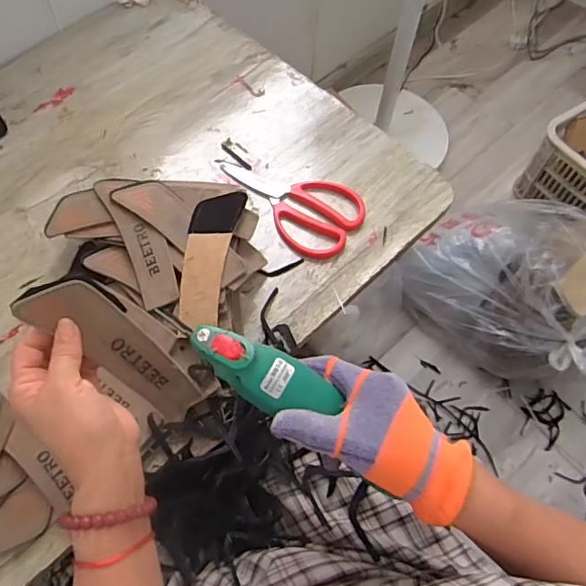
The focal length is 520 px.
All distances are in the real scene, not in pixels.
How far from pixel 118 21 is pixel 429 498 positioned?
0.794m

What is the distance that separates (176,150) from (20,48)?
0.300m

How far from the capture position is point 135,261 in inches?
20.69

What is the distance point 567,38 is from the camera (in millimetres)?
1623

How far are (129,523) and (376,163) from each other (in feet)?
1.651

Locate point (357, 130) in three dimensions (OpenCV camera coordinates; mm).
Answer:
(84, -214, 682)

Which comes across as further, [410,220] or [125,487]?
[410,220]

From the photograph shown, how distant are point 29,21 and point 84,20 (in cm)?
9.4

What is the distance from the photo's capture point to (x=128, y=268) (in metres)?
0.532

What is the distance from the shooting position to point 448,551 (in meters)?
0.489

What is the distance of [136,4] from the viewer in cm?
79.8

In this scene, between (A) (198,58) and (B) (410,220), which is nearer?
(B) (410,220)

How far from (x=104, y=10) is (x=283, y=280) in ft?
1.849

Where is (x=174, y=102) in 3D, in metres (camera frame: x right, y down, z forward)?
(-0.165, -0.266, 0.700)

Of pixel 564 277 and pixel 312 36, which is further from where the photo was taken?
pixel 312 36

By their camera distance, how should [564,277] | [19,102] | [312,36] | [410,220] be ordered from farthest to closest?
1. [312,36]
2. [564,277]
3. [19,102]
4. [410,220]

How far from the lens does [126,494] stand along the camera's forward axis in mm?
341

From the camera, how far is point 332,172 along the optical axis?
25.86 inches

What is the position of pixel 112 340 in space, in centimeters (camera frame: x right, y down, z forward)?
(-14.1, 3.7, 39.2)

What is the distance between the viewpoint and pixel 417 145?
4.422ft

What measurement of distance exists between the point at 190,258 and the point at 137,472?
22.9cm

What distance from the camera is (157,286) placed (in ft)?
1.681

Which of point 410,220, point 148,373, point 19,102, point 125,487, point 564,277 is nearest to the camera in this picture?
point 125,487
